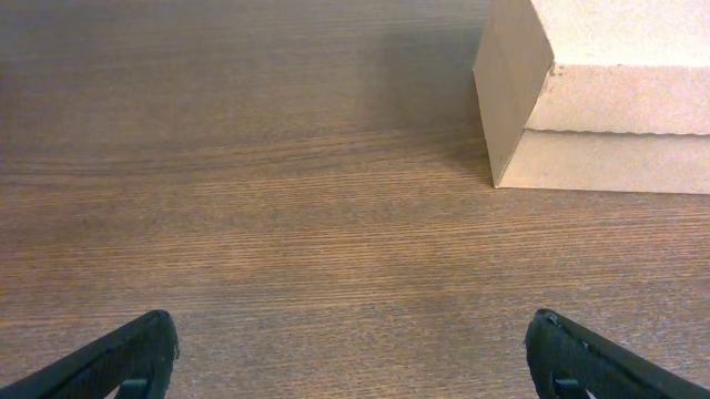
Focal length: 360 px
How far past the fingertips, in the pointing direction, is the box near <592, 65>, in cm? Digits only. 10
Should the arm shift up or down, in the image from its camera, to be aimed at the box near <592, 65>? up
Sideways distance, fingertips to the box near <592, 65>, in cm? right by 11
